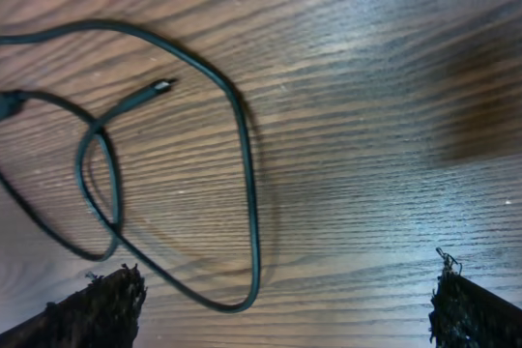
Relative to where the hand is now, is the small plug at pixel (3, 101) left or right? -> Left
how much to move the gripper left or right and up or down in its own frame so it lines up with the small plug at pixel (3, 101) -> Left: 17.7 cm and up: 3.2 cm
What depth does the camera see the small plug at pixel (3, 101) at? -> Roughly 18.9 cm
